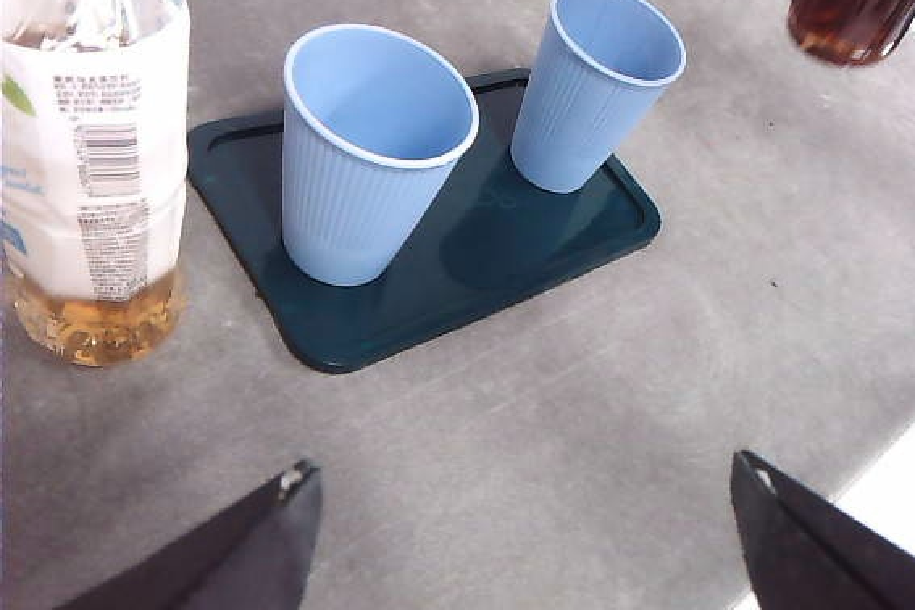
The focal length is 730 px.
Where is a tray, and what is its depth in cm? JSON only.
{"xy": [496, 242], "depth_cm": 44.0}
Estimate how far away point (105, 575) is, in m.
0.28
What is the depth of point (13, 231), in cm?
25.3
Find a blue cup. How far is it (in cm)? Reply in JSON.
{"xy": [607, 75], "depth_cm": 39.1}
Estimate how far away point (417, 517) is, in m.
0.34
